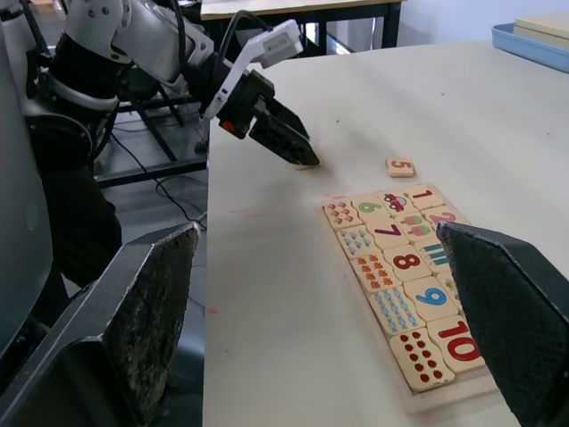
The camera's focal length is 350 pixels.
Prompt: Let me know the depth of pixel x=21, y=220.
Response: 212mm

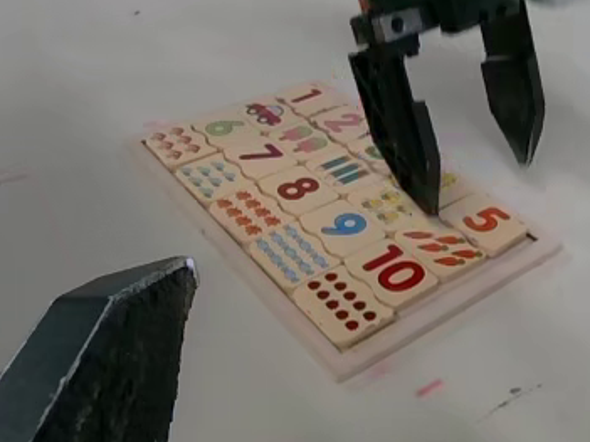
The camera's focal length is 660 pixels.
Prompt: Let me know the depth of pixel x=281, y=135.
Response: 367mm

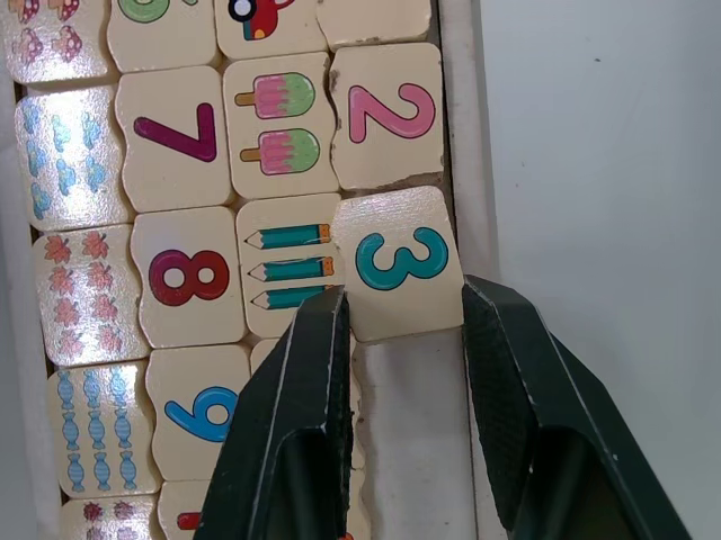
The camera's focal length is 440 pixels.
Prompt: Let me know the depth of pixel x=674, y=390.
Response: 113mm

